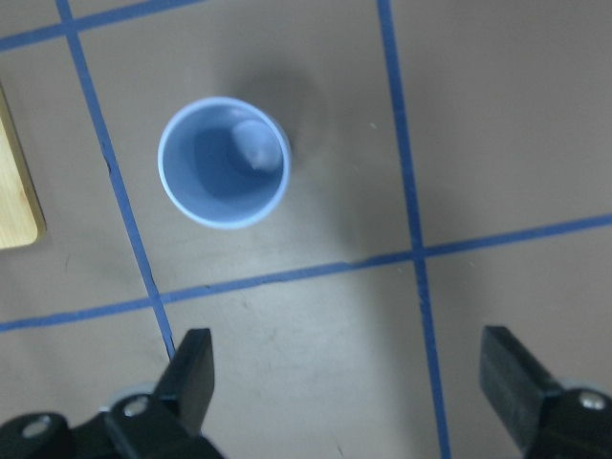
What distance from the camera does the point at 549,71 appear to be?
38.4 centimetres

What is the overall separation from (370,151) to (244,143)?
0.113 m

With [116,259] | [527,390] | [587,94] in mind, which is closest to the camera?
[527,390]

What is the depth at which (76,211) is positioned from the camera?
430mm

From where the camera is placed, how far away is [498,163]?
0.402 m

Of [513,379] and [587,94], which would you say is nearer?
[513,379]

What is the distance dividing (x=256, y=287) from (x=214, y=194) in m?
0.122

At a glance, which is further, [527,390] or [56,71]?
[56,71]

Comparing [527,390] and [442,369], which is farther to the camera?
[442,369]

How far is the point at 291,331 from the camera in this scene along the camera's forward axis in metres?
0.446

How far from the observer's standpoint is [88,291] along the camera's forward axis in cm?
44.8

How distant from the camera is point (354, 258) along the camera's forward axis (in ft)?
1.393

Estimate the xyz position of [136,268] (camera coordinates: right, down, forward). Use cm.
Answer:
(-17.3, 3.9, 44.0)

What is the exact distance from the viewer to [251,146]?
1.275ft

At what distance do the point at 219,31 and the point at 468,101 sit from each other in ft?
0.747

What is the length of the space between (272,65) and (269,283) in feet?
0.665

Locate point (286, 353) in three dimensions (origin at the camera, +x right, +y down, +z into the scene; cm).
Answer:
(-2.4, 12.7, 45.2)

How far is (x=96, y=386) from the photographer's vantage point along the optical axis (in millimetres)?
472

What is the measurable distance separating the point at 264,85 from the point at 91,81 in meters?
0.157

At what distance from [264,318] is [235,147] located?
0.565ft

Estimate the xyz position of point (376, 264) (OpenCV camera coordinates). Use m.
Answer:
(0.063, 0.034, 0.424)

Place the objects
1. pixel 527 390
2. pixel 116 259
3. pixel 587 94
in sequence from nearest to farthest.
1. pixel 527 390
2. pixel 587 94
3. pixel 116 259

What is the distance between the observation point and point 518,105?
392 millimetres
